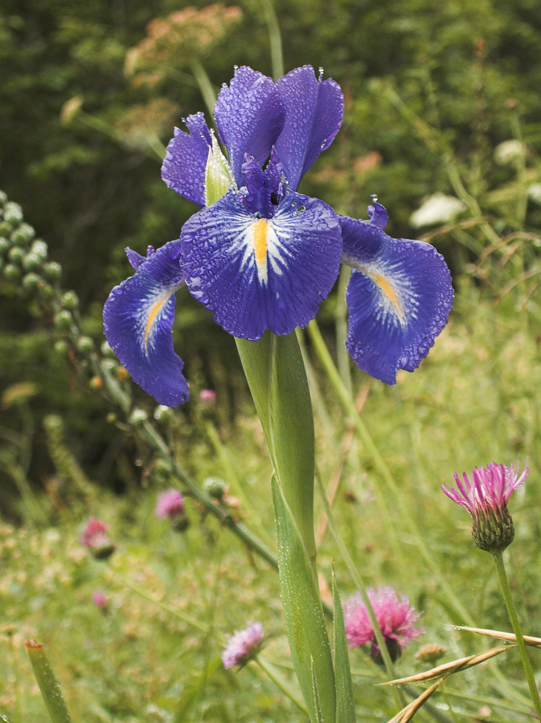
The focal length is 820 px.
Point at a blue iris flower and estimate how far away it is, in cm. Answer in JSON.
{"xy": [274, 242], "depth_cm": 27.9}
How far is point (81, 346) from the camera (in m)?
0.416
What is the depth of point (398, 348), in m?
0.303
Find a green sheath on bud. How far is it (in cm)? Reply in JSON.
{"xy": [216, 174], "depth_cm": 29.4}
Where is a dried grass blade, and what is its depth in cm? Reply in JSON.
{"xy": [450, 667], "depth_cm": 26.9}
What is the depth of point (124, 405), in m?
0.429
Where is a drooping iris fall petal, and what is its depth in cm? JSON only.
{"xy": [392, 297], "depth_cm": 30.3}
